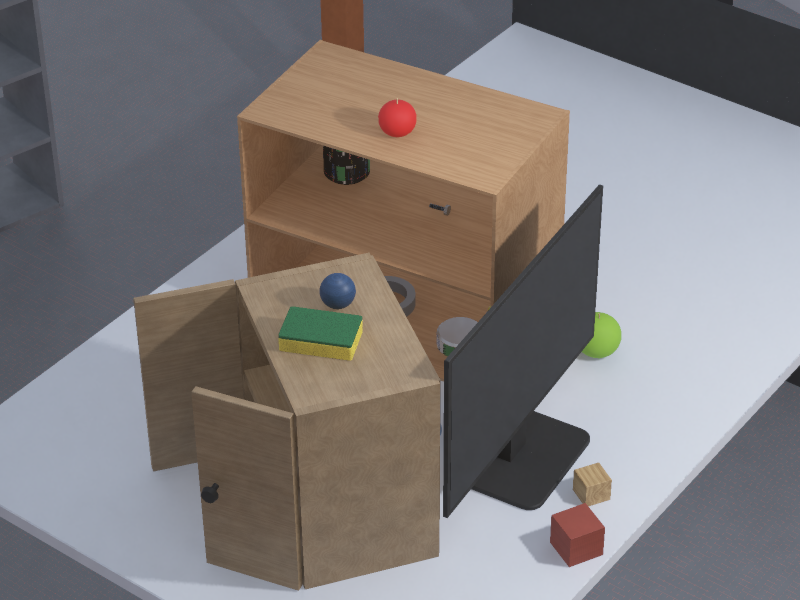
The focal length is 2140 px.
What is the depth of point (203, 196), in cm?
534.5
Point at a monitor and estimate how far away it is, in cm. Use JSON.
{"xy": [522, 374], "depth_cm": 347.3}
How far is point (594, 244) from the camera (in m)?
3.58
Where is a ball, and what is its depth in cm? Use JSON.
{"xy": [337, 291], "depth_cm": 330.4}
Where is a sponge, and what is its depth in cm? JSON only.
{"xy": [320, 333], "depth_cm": 324.6}
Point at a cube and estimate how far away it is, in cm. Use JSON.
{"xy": [577, 535], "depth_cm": 337.3}
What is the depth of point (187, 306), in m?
3.39
